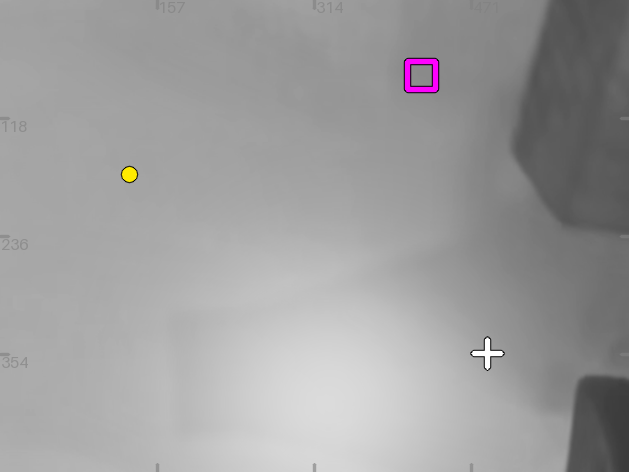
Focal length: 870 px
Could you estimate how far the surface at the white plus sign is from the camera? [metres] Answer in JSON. {"answer_m": 0.148}
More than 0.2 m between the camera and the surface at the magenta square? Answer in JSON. {"answer": false}
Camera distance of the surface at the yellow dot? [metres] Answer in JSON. {"answer_m": 0.134}
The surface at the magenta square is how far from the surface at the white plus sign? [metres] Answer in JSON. {"answer_m": 0.050}
